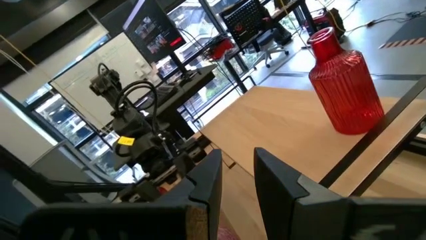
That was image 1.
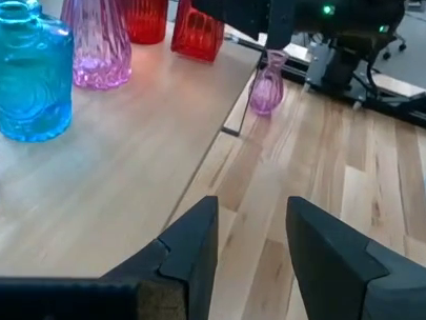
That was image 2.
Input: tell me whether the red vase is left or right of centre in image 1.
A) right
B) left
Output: A) right
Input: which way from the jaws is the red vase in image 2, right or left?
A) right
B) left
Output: B) left
